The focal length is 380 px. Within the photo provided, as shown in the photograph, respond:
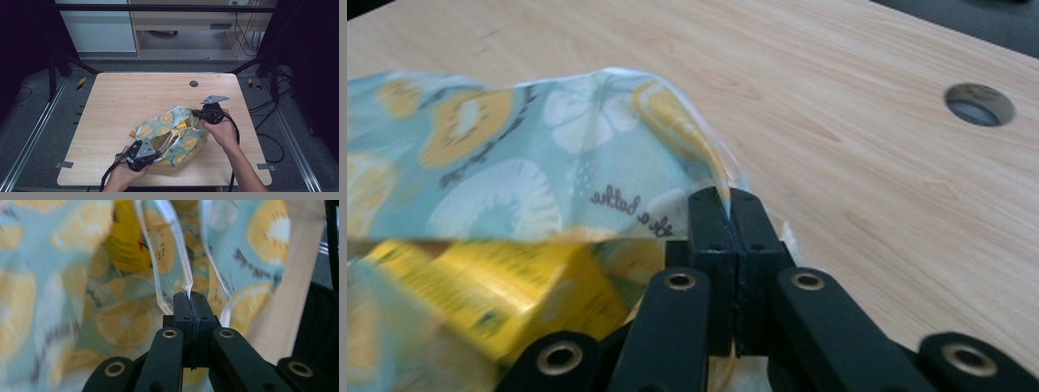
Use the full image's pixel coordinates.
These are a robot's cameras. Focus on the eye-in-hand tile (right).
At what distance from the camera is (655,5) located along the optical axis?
39.6 centimetres

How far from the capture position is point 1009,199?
0.819 ft

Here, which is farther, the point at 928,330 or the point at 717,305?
the point at 928,330

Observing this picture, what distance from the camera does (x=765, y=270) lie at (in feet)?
0.26

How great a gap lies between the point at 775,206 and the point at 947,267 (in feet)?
0.35

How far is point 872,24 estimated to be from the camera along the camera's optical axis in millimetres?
361

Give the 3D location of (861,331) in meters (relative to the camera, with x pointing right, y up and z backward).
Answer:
(0.025, -0.020, -0.058)

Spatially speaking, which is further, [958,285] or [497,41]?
[497,41]

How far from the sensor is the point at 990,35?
4.105 ft

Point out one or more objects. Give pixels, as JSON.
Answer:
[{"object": "yellow box", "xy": [492, 292]}]

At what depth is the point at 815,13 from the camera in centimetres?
37.5

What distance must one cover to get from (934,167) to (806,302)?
0.25 metres

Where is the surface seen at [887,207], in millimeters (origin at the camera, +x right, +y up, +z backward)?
(126, -8, -250)

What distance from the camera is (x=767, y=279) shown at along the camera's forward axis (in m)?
0.08

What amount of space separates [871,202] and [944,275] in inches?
2.31

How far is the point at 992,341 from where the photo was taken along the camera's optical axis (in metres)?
0.20

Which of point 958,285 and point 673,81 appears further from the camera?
point 673,81

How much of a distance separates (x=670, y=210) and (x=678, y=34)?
0.958 ft
